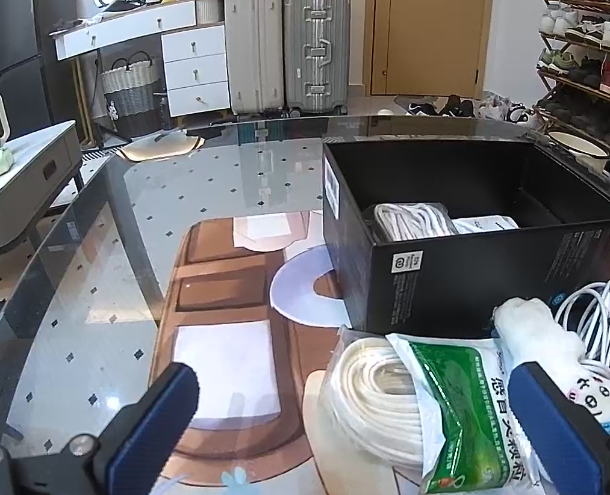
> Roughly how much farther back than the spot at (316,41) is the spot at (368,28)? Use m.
About 0.40m.
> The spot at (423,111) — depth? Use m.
About 1.77m.
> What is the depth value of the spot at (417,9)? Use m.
About 2.02m.
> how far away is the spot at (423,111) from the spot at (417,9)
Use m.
About 0.92m.
